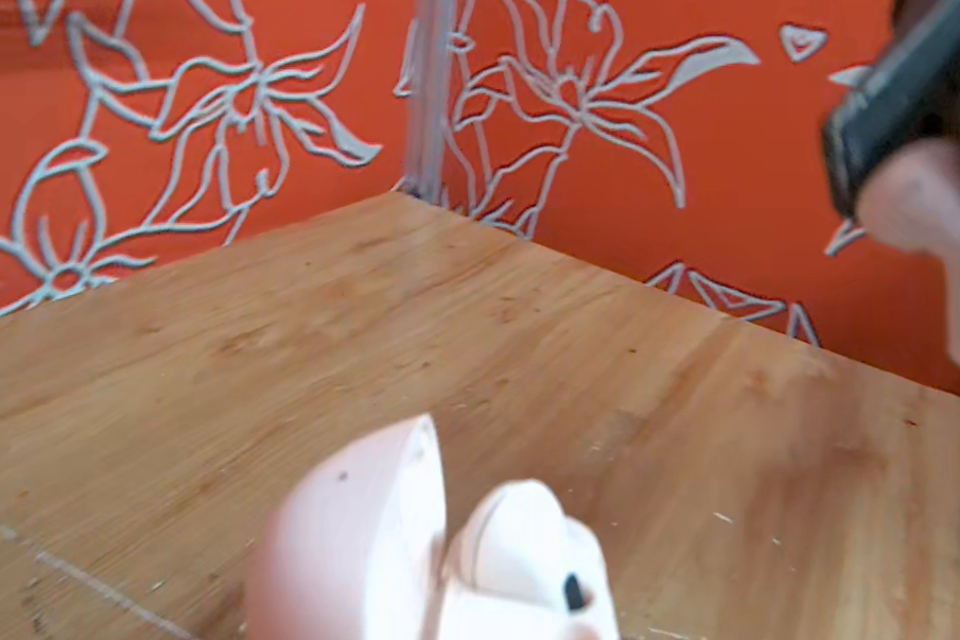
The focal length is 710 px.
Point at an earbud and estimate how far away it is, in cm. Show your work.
Pixel: (511, 558)
Opposite edges: (451, 568), (566, 540)
Span in the image = sqrt((566 - 451)^2 + (568 - 540)^2) = 118 px
Physical span: about 1.4 cm
Depth = focal length * physical span / span in the image = 710 * 1.4 / 118 = 8.4 cm
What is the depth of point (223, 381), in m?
0.516
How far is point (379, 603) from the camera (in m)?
0.072
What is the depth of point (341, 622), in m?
0.071
